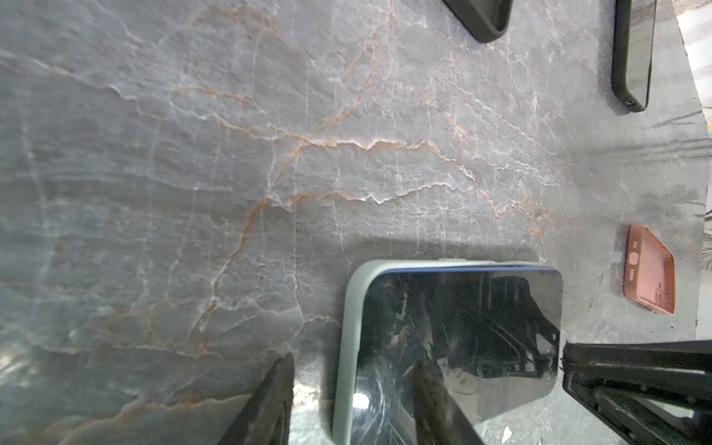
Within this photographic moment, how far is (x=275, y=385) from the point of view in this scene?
3.17 inches

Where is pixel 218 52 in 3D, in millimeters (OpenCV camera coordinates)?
(-43, -50, 84)

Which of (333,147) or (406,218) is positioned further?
(406,218)

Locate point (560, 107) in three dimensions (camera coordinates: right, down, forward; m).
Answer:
(0.154, -0.081, 0.212)

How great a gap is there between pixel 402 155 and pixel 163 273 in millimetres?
100

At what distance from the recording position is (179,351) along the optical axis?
0.082 m

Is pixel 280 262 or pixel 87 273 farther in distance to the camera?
pixel 280 262

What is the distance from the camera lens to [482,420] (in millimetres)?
145

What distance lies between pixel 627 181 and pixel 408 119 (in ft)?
1.020

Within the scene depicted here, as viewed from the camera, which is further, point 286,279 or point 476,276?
point 476,276

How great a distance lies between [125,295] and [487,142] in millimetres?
175

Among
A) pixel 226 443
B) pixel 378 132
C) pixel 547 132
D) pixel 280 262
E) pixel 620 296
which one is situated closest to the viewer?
pixel 226 443

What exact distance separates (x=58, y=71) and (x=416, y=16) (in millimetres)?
132

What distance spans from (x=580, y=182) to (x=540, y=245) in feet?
0.269

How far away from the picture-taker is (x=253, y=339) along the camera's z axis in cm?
9.4

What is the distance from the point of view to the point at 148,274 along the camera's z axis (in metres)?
0.077

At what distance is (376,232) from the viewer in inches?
4.74

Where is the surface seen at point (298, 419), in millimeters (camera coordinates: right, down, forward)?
(-21, 67, 103)

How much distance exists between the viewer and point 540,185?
198mm

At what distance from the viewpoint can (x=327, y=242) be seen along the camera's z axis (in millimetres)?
108

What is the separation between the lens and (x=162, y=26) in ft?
0.249

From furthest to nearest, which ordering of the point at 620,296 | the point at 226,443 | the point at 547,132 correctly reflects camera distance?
the point at 620,296 → the point at 547,132 → the point at 226,443

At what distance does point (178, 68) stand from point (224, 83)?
12 mm
